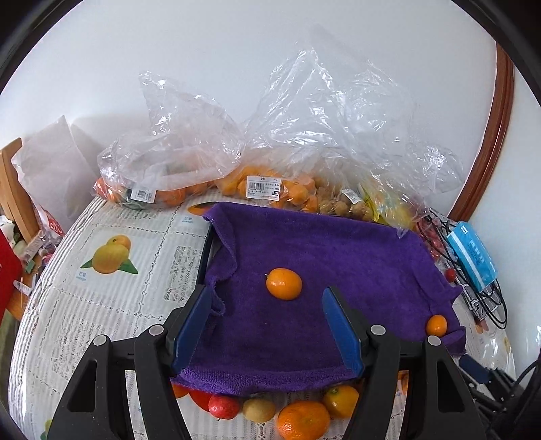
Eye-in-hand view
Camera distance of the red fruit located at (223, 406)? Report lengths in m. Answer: 0.111 metres
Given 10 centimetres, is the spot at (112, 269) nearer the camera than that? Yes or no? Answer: no
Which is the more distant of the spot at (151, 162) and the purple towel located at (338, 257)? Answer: the purple towel located at (338, 257)
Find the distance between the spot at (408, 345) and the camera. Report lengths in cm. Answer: 6.4 centimetres
